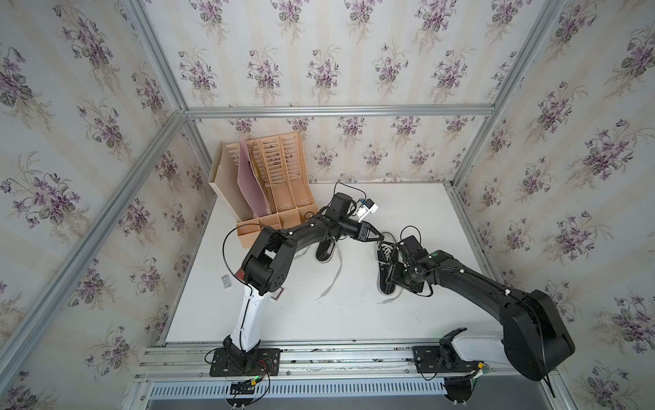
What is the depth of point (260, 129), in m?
1.05
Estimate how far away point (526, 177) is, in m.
0.86
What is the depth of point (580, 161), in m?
0.68
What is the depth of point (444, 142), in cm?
111.3
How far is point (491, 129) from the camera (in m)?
1.01
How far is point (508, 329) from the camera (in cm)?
43.8
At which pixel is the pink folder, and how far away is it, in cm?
(251, 188), 96.2 cm
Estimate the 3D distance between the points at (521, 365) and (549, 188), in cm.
58.9
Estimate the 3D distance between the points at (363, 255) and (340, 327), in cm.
27.5
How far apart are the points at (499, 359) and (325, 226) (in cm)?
49.1
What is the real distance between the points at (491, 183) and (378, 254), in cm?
55.9
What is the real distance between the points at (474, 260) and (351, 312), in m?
0.53
